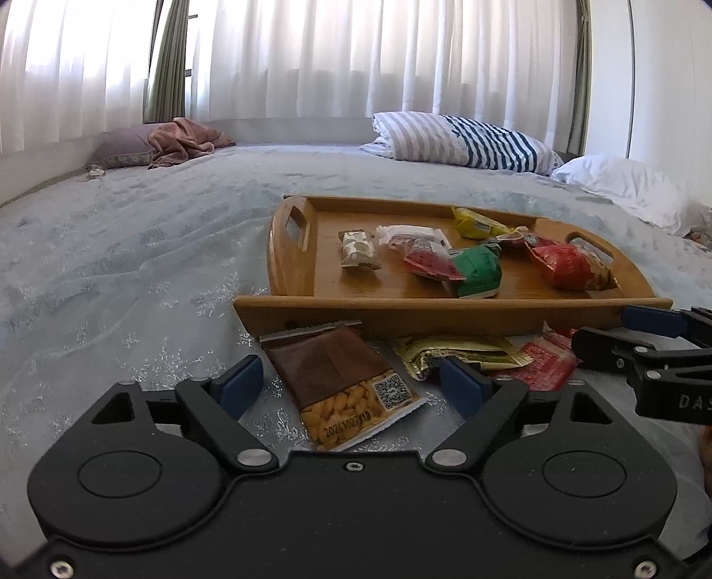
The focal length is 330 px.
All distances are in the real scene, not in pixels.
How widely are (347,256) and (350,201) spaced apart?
0.546 ft

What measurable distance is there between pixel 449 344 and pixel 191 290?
17.5 centimetres

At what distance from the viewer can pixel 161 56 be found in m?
1.115

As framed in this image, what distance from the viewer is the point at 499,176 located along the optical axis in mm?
1093

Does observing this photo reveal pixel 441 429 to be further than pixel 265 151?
No

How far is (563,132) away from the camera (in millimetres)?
1574

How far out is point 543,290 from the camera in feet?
0.821

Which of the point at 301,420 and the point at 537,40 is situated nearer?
the point at 301,420

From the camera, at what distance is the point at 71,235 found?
0.302 meters

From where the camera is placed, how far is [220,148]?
1352mm

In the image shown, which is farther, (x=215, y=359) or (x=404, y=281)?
(x=404, y=281)

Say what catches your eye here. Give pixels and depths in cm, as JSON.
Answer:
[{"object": "yellow pack", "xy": [474, 222], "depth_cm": 34.1}, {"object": "cream bar", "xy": [358, 251], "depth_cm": 25.5}, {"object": "grey-blue bedspread", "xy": [133, 267], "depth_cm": 22.5}, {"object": "green pack", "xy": [479, 267], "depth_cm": 23.5}, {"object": "pink-red pack", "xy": [429, 263], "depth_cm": 23.0}, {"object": "brown peanut packet", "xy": [342, 382], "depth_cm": 14.3}]

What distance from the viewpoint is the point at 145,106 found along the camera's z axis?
1198 mm

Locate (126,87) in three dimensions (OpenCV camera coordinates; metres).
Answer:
(-0.960, -0.812, 0.967)

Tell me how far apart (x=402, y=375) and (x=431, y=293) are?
0.289ft

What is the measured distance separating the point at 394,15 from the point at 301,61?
0.545m

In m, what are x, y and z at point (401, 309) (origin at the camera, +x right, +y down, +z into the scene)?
(0.025, 0.015, 0.179)

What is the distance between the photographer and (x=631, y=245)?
45.3 centimetres
